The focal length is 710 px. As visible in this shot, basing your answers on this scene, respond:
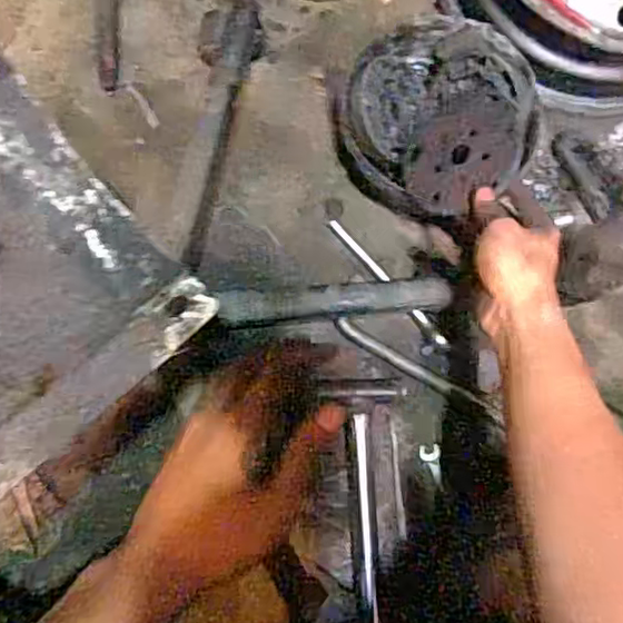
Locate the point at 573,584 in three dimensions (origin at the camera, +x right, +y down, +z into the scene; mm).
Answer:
(133, 137, 357)

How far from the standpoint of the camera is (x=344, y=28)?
0.754 m

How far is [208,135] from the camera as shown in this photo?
0.658 meters

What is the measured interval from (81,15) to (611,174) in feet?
1.904

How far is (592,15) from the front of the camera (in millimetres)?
635

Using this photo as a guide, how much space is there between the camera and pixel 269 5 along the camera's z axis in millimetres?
753

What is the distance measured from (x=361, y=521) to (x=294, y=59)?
48.3cm

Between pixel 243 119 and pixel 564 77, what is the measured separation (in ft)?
1.096

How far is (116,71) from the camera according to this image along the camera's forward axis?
2.419 ft

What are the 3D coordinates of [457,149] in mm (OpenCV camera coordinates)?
(129, -142, 606)

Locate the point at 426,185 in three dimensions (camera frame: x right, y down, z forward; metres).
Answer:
(0.104, -0.114, 0.625)

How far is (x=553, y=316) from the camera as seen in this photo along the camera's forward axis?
48.3 cm

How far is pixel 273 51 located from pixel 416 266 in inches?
10.99

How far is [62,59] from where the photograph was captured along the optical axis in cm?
73.7

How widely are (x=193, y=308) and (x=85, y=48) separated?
543mm

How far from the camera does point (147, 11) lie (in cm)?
74.9

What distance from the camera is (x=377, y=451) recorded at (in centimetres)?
71.0
